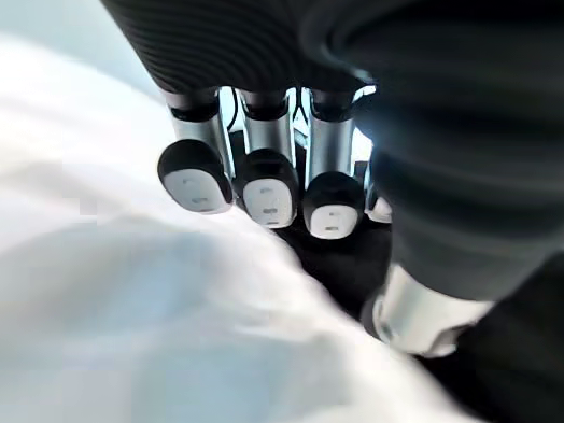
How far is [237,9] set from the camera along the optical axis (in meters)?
0.064

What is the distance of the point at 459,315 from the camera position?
8.1cm

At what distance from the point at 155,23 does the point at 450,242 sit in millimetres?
76

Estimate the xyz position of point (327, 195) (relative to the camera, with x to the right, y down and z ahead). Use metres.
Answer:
(0.017, -0.006, 0.124)

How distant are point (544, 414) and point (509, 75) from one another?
179 millimetres

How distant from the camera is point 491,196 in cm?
5.8

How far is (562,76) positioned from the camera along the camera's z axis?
0.044 meters

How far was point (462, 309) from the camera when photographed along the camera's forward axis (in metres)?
0.079

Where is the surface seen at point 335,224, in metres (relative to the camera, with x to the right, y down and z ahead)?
(0.021, 0.005, 0.128)

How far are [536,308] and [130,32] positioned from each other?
201mm

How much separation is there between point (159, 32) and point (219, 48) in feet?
0.042

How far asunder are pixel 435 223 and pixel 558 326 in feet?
0.472

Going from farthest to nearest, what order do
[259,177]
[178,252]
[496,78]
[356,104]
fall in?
[178,252]
[259,177]
[356,104]
[496,78]

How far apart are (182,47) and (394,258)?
2.83 inches

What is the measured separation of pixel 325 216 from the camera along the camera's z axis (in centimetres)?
12.6

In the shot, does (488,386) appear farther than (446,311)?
Yes

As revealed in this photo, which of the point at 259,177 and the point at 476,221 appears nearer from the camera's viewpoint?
the point at 476,221

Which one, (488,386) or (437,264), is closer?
(437,264)

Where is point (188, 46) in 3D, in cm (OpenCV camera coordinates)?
(-2.1, -3.7, 7.5)

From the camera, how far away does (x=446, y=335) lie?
0.291 ft

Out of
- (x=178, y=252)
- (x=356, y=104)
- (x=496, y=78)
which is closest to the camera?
(x=496, y=78)

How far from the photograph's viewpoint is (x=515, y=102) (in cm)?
4.8

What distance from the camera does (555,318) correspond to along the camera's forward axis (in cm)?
15.6
